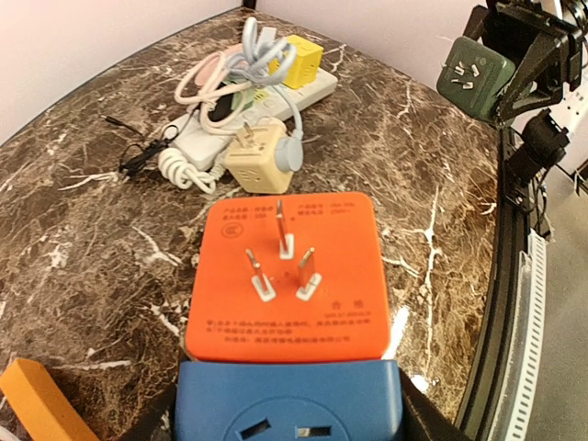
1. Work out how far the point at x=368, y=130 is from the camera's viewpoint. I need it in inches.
The camera is separated from the point at x=368, y=130 by 18.9 inches.
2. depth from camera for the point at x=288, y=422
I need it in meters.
From the viewpoint of this photo, the point at x=288, y=422 is 0.064 meters away.
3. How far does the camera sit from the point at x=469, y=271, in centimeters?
The estimated depth of the point at x=469, y=271 from the camera is 36.8 centimeters.
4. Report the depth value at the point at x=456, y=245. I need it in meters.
The point at x=456, y=245 is at a depth of 0.388 meters.
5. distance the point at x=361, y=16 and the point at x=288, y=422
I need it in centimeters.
A string stretched from the point at x=361, y=16 to the point at x=288, y=422 would measure 82.2 centimeters.
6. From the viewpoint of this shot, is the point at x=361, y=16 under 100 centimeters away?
yes
